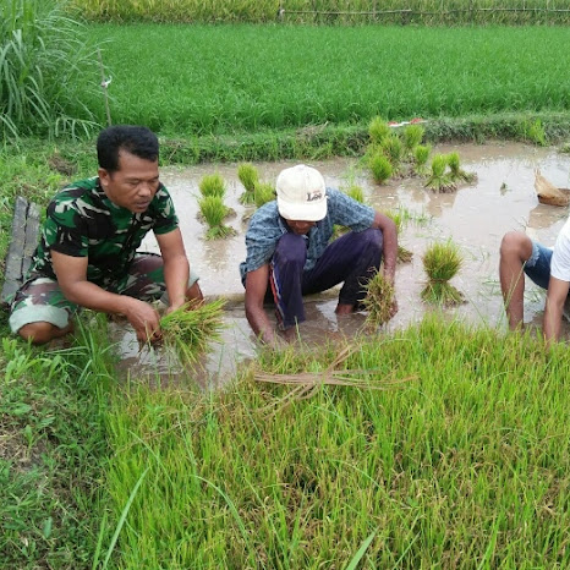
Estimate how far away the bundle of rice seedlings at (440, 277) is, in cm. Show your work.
Edges: (441, 240), (445, 306)
Real size ≈ 40.2 cm
Size in the image = √((445 − 441)² + (306 − 240)²) = 66 px
Focal length ≈ 610 px
Distance from the camera = focal length × real size / size in the image = 610 × 40.2 / 66 = 371.5 cm
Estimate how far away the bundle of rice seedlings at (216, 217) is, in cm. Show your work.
Edges: (211, 195), (219, 238)
Real size ≈ 32.2 cm
Size in the image = √((219 − 211)² + (238 − 195)²) = 44 px
Distance from the camera = focal length × real size / size in the image = 610 × 32.2 / 44 = 446.4 cm
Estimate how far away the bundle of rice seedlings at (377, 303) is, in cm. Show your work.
Edges: (376, 273), (386, 324)
Real size ≈ 26.8 cm
Size in the image = √((386 − 376)² + (324 − 273)²) = 52 px
Distance from the camera = focal length × real size / size in the image = 610 × 26.8 / 52 = 314.4 cm
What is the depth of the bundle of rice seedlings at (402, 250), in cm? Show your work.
Edges: (394, 211), (406, 262)
Real size ≈ 37.1 cm
Size in the image = √((406 − 394)² + (262 − 211)²) = 52 px
Distance from the camera = focal length × real size / size in the image = 610 × 37.1 / 52 = 435.2 cm
